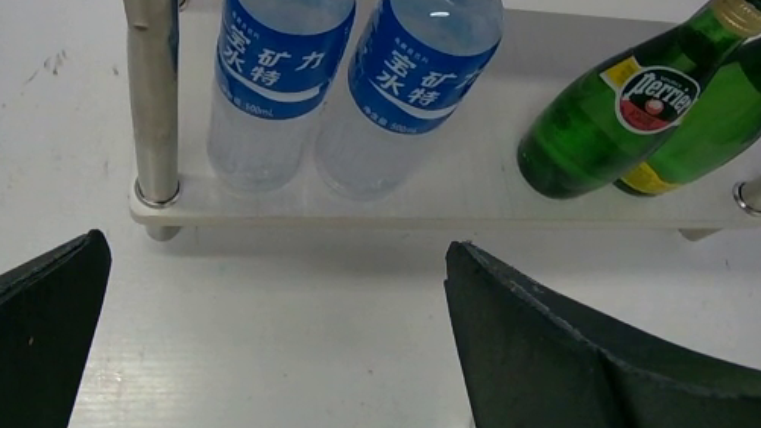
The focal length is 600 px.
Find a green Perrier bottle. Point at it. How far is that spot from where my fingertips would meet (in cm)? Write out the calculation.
Where the fingertips would meet: at (274, 252), depth ≈ 14.9 cm
Green Perrier bottle: at (620, 110), depth ≈ 34.8 cm
Ahead = object depth - fingertip depth = 34.8 - 14.9 = 19.9 cm
Right of the fingertips ≈ 19.6 cm
Down from the fingertips ≈ -6.0 cm
Straight-line distance = √(ahead² + right² + down²) = √(19.9² + 19.6² + (-6.0)²) = 28.6 cm
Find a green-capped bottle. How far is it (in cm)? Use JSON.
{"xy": [745, 100], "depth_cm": 35.2}
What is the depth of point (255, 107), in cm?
30.4
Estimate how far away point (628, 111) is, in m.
0.345
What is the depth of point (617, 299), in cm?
48.3
